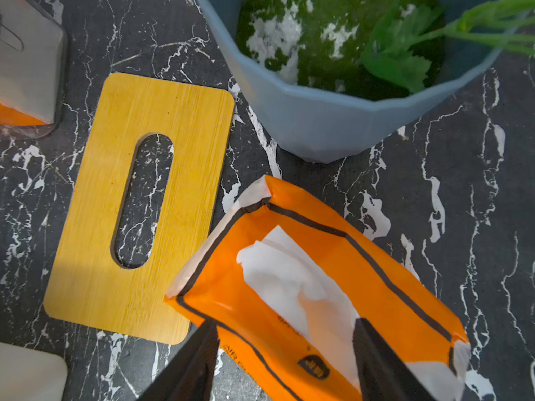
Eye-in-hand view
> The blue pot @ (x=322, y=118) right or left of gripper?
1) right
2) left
1
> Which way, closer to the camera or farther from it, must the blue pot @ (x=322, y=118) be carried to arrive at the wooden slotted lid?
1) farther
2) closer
1
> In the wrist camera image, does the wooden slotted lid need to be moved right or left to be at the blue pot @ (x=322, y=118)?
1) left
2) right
2
